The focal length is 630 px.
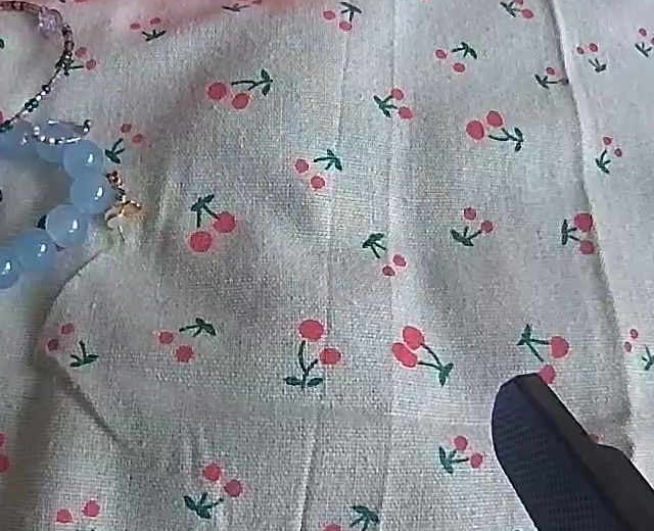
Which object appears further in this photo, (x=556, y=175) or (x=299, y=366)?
(x=556, y=175)

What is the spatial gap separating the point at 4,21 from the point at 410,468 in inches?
7.35

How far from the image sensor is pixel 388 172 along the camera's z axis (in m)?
0.181

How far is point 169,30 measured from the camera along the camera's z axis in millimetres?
188

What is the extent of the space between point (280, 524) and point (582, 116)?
15.7 cm

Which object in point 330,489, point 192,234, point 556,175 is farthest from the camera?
point 556,175

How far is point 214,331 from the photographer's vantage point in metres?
0.153

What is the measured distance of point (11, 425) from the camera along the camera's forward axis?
139mm

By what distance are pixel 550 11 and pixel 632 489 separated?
0.187 m

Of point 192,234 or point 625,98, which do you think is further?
point 625,98

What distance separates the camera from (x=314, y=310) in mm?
159

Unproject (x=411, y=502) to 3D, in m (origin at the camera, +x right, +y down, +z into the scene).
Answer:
(0.021, 0.056, 0.141)

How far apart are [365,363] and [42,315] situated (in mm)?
84

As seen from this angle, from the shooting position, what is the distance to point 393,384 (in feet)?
0.503

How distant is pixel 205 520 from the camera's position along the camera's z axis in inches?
5.28

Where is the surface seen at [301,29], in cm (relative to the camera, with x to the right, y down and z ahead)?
(-0.7, -7.5, 19.2)

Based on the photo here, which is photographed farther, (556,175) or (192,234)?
(556,175)

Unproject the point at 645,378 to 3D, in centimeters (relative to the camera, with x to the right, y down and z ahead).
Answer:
(9.4, 3.4, 16.5)

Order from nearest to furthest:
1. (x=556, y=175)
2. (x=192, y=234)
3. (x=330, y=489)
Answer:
1. (x=330, y=489)
2. (x=192, y=234)
3. (x=556, y=175)

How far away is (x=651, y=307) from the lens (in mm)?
176

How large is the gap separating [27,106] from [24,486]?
114 mm

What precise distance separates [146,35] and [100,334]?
99 mm

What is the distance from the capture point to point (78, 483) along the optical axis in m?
0.131
